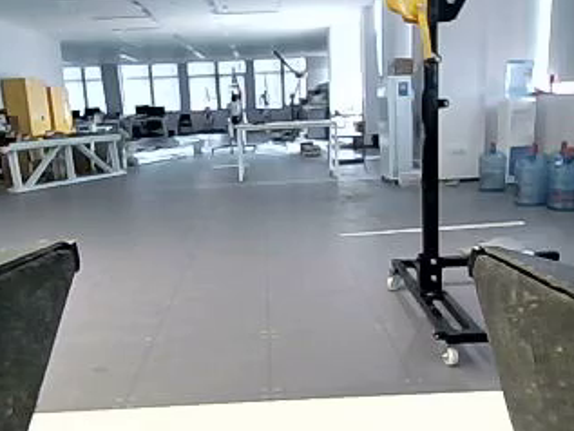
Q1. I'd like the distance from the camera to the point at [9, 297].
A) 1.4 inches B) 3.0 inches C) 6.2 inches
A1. B

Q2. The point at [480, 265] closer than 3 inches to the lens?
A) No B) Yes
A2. A

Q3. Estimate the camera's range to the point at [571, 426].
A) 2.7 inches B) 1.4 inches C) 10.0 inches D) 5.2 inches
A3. A

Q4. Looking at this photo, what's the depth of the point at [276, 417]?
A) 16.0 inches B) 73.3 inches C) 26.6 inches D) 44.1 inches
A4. A

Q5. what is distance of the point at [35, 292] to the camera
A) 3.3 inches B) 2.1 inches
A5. A

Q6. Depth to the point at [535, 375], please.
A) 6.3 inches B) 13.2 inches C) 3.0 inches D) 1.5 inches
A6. C

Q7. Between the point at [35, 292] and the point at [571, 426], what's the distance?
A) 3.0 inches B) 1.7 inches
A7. A

